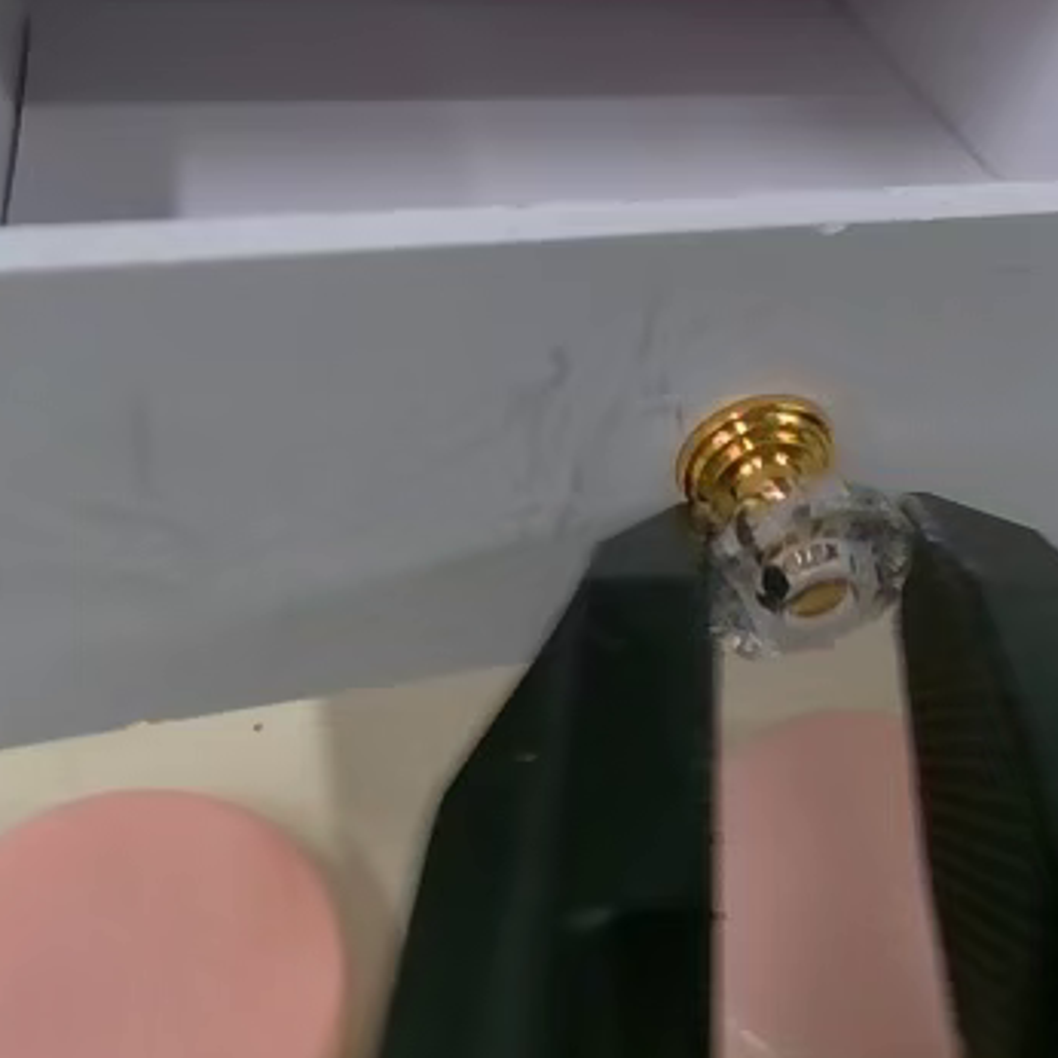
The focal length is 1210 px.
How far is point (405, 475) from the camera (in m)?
0.093
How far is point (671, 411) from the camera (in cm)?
9.6
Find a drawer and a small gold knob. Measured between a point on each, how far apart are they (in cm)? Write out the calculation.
Drawer: at (236, 282), depth ≈ 7.8 cm
Small gold knob: at (753, 451), depth ≈ 9.7 cm
Gap in the image plane ≈ 3.6 cm
Depth gap = 9.7 - 7.8 = 1.9 cm
Total distance = √(gap in the image plane² + depth gap²) = √(3.6² + 1.9²) = 4.1 cm
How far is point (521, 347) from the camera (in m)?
0.088
